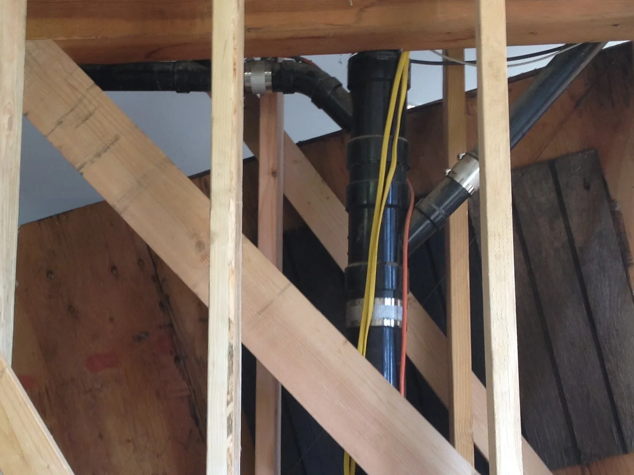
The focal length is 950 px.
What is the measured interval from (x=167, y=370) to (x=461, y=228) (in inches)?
34.6

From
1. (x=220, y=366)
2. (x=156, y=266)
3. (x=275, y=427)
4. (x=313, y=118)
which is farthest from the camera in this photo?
(x=313, y=118)

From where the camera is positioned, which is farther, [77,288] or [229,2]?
[77,288]

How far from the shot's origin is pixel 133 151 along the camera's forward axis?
1.70 meters

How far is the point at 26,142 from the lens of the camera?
9.63 ft

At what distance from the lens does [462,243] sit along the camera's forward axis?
2.14m

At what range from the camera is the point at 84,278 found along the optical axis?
8.45 feet

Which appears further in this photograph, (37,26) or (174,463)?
(174,463)

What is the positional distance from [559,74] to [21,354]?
1.55m

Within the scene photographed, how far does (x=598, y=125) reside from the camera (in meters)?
2.50

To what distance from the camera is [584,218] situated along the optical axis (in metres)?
2.45

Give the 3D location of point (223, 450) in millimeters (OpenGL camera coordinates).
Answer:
(-129, -294, -1283)

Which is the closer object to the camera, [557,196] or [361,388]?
[361,388]

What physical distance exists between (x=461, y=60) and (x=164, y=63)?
713 millimetres

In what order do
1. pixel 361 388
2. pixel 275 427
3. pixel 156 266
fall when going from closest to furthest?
1. pixel 361 388
2. pixel 275 427
3. pixel 156 266

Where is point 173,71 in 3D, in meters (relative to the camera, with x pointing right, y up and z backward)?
(-0.35, 0.40, -2.31)

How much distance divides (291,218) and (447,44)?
822 millimetres

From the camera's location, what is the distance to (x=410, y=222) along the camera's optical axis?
6.97 ft

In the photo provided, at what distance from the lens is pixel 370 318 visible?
6.31ft

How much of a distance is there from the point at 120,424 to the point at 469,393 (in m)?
0.95

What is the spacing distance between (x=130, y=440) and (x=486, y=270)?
1416mm

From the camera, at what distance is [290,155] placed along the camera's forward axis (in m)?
2.41

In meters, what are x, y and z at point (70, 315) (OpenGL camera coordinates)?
(-0.68, -0.21, -2.55)
